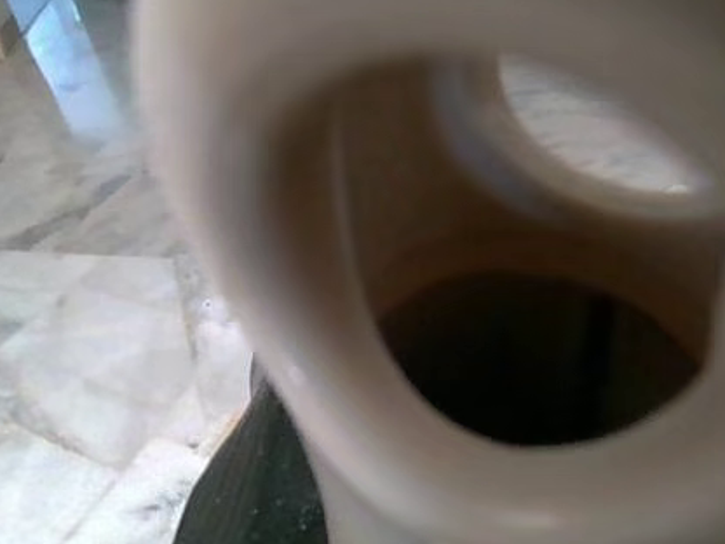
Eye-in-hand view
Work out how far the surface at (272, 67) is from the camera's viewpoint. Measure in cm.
Approximately 9.7 centimetres.
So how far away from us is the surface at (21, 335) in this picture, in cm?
Approximately 123.2 centimetres.
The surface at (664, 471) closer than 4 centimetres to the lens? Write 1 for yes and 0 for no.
0
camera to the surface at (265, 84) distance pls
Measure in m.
Approximately 0.097 metres.
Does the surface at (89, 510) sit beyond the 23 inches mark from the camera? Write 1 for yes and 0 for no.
1
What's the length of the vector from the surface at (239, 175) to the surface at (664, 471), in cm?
Approximately 6.4 centimetres.
